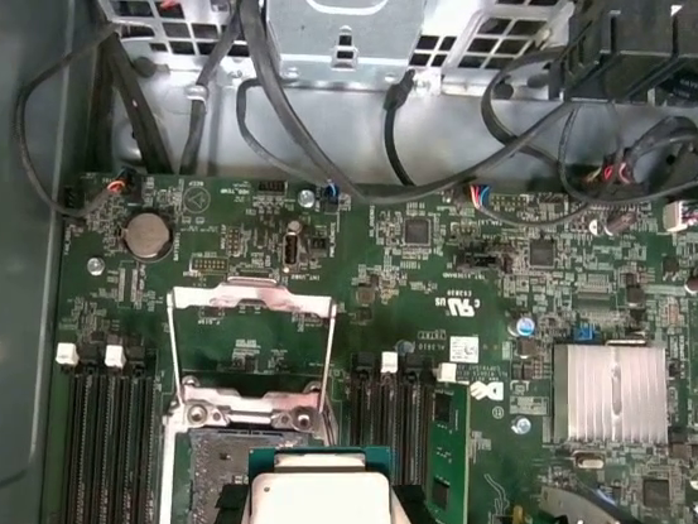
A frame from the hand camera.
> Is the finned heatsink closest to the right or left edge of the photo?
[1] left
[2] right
2
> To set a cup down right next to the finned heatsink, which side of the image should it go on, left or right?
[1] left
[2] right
2
